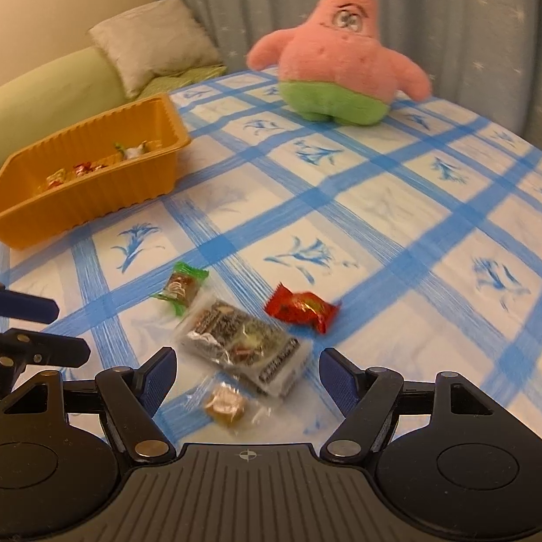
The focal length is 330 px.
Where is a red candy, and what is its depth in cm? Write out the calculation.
Location: (290, 307)
Opposite edges: (270, 298), (333, 318)
Size in pixels = sqrt((333 - 270)**2 + (318 - 298)**2) = 66 px
Real size ~ 4.5 cm
Depth = focal length * real size / size in pixels = 330 * 4.5 / 66 = 22.5 cm
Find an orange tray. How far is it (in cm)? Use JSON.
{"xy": [20, 214], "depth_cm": 28.4}
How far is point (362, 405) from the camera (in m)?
0.073
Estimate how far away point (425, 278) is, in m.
0.234
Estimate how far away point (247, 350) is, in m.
0.194
